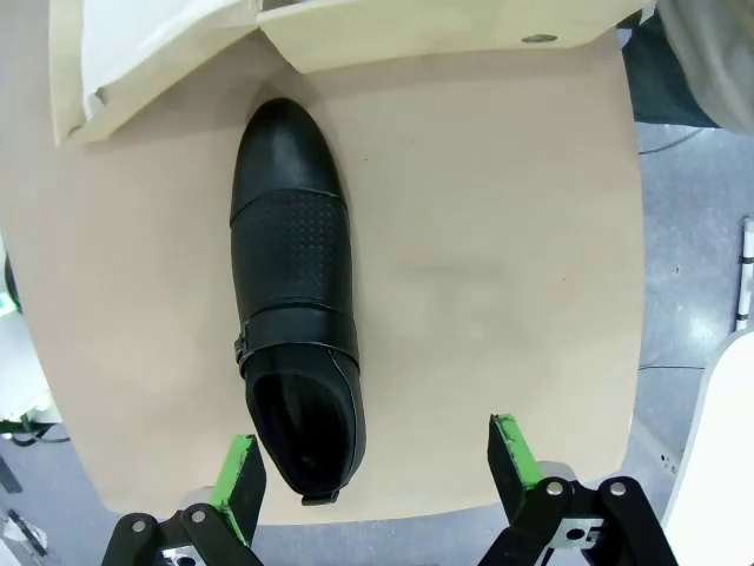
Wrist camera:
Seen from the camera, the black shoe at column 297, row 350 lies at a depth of 232 mm.
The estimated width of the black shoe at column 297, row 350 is 73 mm.
